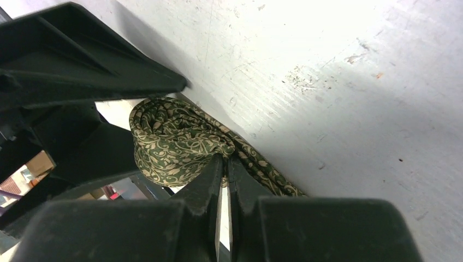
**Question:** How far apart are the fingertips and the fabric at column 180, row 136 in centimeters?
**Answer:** 3.1

